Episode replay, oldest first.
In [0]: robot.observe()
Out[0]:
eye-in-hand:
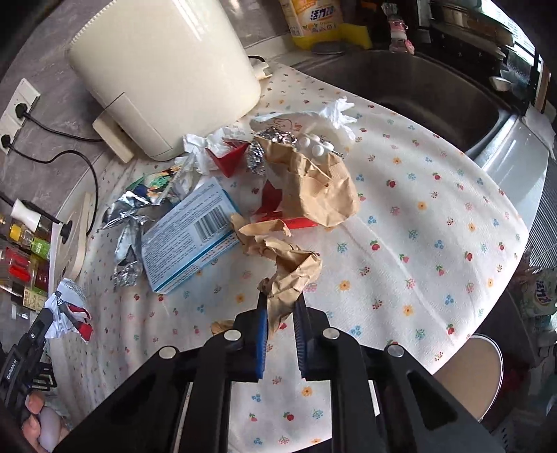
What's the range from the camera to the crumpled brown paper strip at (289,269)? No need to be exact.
~11 cm
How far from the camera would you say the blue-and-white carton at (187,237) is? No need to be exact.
~17 cm
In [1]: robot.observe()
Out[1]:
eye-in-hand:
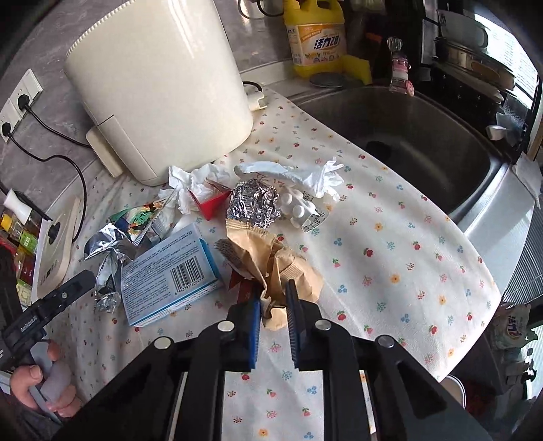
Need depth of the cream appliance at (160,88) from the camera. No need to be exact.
~15 cm
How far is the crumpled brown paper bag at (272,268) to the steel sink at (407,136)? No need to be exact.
~47 cm
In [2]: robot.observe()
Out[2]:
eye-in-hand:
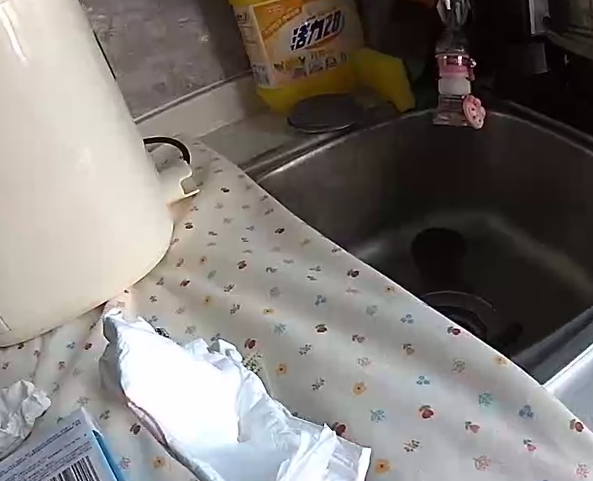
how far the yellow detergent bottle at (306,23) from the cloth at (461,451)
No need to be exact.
~47 cm
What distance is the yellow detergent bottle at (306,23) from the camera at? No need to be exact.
~54 cm
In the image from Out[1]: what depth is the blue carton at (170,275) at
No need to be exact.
~16 cm
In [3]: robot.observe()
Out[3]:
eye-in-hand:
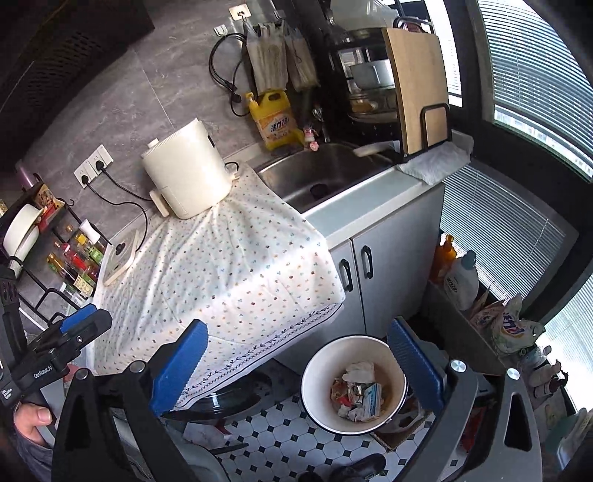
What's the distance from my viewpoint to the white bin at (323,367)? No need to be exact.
~54 cm
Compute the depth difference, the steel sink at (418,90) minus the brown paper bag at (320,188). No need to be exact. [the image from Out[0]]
~20 cm
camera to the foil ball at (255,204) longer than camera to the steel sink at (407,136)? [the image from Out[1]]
No
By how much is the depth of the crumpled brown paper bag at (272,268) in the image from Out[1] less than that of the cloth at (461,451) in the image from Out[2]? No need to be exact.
9 cm
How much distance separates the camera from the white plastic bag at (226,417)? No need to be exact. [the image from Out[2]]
~14 cm
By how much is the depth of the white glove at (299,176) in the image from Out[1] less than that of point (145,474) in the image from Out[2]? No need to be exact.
12 cm
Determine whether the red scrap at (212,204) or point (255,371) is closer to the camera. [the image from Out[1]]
Point (255,371)
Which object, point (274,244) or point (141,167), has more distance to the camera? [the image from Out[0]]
Point (141,167)
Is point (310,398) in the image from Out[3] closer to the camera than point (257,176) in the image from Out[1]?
No
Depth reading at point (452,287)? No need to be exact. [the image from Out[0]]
~11 cm
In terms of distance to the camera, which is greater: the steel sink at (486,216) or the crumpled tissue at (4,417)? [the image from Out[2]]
The steel sink
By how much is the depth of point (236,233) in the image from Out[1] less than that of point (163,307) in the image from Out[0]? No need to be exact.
4 cm
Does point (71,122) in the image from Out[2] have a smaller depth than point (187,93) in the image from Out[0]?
No
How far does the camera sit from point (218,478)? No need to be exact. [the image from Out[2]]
~12 cm
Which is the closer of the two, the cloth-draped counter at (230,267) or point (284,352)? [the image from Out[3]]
The cloth-draped counter at (230,267)
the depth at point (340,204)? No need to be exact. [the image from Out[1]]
~18 cm
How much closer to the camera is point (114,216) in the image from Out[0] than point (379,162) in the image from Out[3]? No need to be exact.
37 cm
